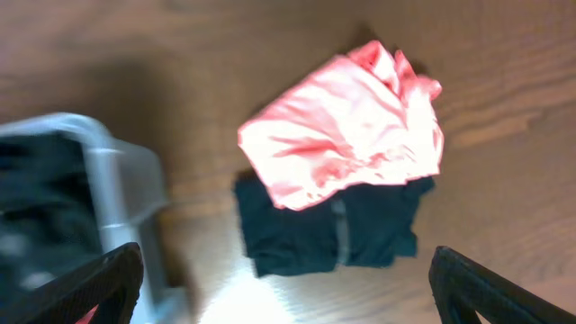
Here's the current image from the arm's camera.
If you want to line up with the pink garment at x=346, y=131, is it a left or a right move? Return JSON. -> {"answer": "right"}
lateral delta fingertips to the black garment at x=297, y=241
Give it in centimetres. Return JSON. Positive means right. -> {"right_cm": 1.2}
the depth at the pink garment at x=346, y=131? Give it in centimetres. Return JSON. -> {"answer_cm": 29.9}
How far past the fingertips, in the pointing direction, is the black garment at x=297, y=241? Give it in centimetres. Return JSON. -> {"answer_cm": 17.8}
